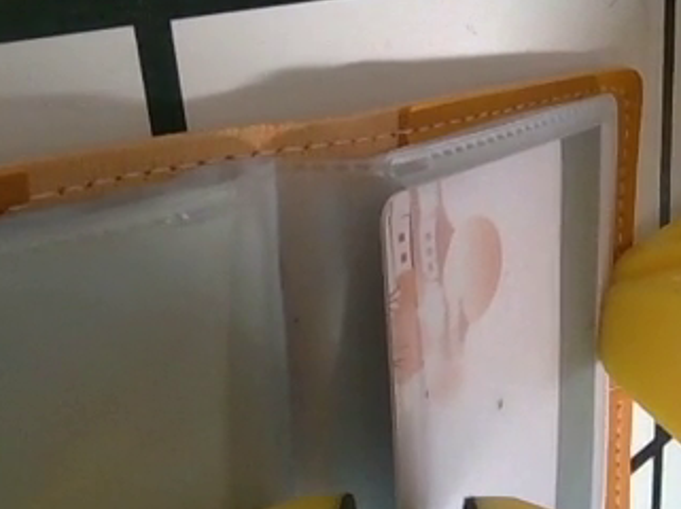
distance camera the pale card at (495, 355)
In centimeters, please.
11.0 cm

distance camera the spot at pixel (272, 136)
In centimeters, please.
9.3 cm

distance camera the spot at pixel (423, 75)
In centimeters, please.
10.7 cm

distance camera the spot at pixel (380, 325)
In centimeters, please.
8.9 cm

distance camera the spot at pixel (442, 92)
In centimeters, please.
11.0 cm

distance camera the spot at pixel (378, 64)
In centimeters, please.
10.1 cm

